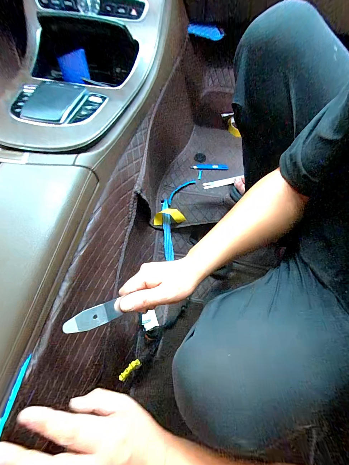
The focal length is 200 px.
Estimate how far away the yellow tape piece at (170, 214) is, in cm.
62.9
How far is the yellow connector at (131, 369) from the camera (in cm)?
46.4
